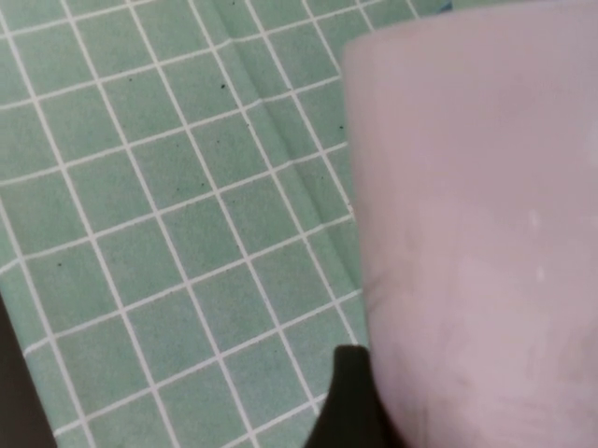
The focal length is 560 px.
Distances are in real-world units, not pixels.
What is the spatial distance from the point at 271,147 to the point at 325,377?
0.494 feet

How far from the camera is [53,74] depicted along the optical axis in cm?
35.5

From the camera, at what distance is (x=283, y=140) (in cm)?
37.3

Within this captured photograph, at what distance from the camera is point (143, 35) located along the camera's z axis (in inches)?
14.71

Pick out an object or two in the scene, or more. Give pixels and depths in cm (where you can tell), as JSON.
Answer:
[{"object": "cup", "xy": [476, 224]}, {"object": "mat", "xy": [168, 187], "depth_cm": 34.9}]

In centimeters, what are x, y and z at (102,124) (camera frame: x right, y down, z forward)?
(-11.7, -6.6, 35.2)

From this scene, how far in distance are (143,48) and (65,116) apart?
68 mm

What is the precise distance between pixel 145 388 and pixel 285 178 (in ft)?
0.502

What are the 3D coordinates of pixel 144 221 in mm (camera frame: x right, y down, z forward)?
(-89, -5, 341)

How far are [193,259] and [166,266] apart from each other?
0.016 meters

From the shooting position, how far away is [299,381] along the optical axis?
33.4cm

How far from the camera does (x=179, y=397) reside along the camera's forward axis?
0.319 meters

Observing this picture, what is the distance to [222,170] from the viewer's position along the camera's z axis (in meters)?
0.359

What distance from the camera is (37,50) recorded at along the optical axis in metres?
0.357

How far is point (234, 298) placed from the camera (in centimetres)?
33.9
